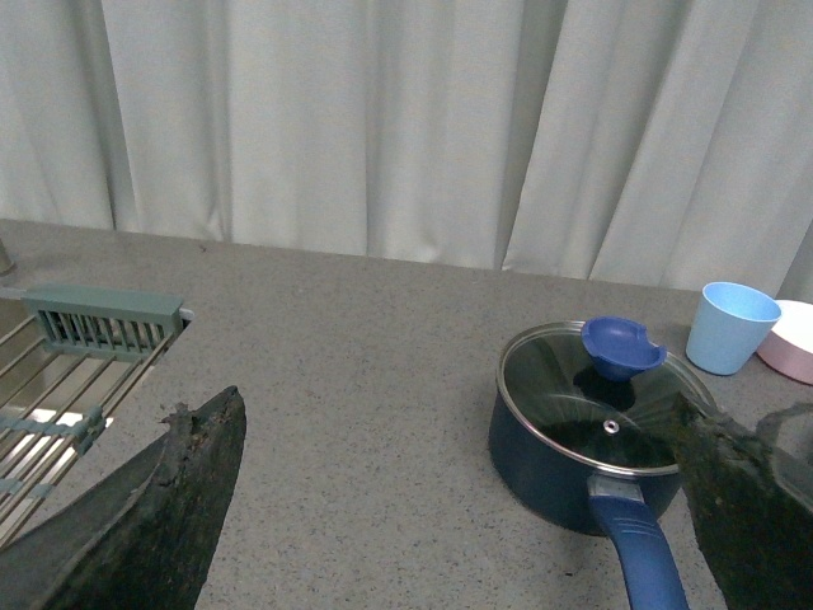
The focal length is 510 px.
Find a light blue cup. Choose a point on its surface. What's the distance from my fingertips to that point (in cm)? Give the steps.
Where the fingertips would meet: pixel (457, 405), depth ≈ 10.2 cm
Light blue cup: pixel (734, 318), depth ≈ 51.3 cm
Forward = object depth - fingertip depth = 51.3 - 10.2 = 41.1 cm
Right of the fingertips ≈ 32.6 cm
Down from the fingertips ≈ -1.3 cm
Straight-line distance = √(forward² + right² + down²) = √(41.1² + 32.6² + (-1.3)²) = 52.5 cm
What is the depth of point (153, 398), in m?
0.482
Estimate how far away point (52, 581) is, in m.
0.056
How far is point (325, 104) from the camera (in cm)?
62.8
